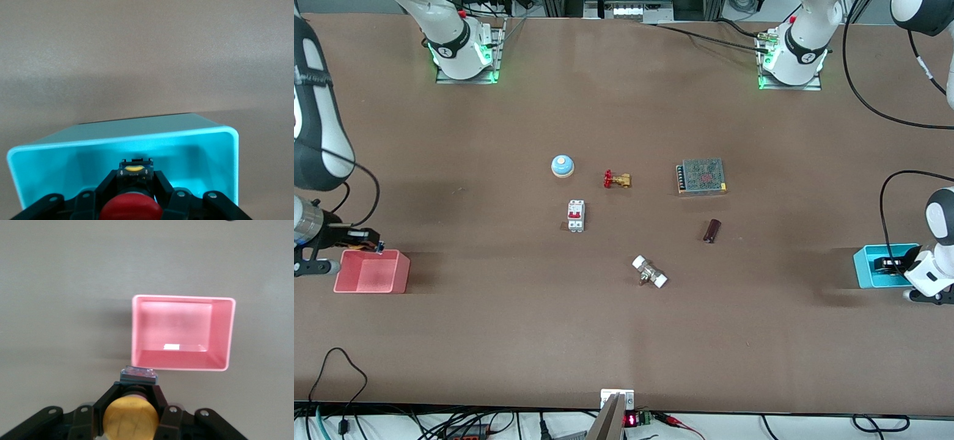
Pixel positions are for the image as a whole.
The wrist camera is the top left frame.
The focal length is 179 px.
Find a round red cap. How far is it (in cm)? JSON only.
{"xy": [131, 208], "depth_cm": 10.0}
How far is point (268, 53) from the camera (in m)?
0.16
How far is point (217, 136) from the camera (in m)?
0.14
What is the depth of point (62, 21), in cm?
15.7
